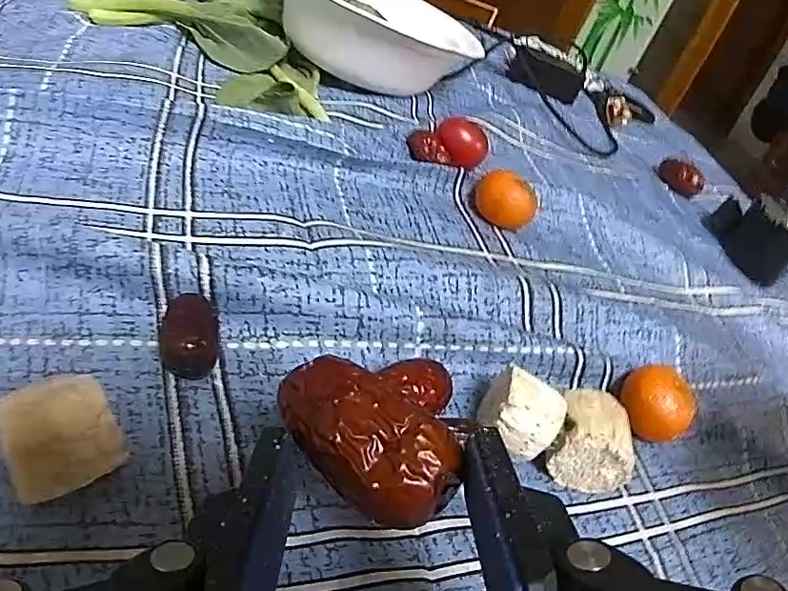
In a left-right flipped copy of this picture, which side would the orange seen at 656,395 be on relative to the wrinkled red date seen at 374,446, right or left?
left
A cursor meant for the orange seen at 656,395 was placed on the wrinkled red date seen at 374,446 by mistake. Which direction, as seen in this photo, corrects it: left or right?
right
